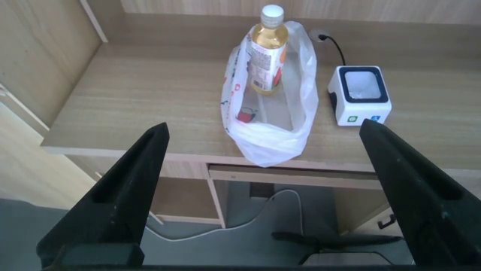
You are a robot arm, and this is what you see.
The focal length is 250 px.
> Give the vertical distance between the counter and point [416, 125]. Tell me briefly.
Point [416, 125] is 0 millimetres above the counter.
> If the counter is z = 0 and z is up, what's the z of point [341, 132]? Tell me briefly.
Relative to the counter, the height of point [341, 132] is 0 millimetres.
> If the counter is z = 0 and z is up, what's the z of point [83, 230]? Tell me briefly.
Relative to the counter, the height of point [83, 230] is 329 millimetres.
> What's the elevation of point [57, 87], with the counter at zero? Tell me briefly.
Relative to the counter, the height of point [57, 87] is 16 millimetres.
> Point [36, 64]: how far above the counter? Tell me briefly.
Relative to the counter, the height of point [36, 64] is 76 millimetres.
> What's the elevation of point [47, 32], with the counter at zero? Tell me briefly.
Relative to the counter, the height of point [47, 32] is 101 millimetres.
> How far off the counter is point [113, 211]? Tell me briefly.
Relative to the counter, the height of point [113, 211] is 325 millimetres.
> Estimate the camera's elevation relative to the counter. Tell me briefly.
The camera is 403 millimetres above the counter.
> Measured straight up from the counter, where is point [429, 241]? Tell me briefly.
Relative to the counter, the height of point [429, 241] is 317 millimetres.
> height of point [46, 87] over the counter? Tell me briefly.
Point [46, 87] is 34 millimetres above the counter.
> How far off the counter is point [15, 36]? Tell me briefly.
Relative to the counter, the height of point [15, 36] is 132 millimetres.
